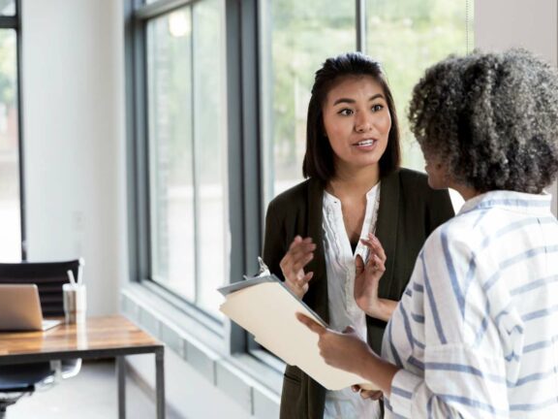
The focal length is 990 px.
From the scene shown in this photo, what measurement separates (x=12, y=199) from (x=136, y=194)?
100 cm

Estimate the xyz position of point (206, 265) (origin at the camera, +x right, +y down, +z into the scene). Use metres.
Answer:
(-0.41, 0.32, 5.63)

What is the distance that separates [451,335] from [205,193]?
4.37 metres

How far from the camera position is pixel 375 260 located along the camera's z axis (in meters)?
2.09

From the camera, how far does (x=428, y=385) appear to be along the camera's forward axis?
53.6 inches

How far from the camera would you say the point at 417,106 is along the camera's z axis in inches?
57.2

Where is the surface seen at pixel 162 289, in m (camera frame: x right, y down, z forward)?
(-0.79, 0.54, 6.70)

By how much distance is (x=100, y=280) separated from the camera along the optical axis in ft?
24.0

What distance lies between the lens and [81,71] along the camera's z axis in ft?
23.9

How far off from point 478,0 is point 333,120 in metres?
0.49

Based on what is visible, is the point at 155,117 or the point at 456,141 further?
the point at 155,117

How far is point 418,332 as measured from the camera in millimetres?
1408

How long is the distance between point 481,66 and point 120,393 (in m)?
3.76

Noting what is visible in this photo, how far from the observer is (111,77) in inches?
289

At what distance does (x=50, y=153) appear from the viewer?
7239mm

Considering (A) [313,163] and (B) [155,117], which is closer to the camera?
(A) [313,163]

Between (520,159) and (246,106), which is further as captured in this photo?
(246,106)

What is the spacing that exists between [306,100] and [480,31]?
1916 mm

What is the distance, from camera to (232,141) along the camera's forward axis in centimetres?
479

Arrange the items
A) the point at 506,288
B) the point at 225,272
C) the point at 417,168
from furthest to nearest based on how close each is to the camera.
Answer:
the point at 225,272 → the point at 417,168 → the point at 506,288

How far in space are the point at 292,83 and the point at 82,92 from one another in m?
3.25

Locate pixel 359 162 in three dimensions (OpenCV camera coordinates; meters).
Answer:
(0.18, -0.11, 2.26)

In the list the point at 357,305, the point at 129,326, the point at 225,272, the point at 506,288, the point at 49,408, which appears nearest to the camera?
the point at 506,288
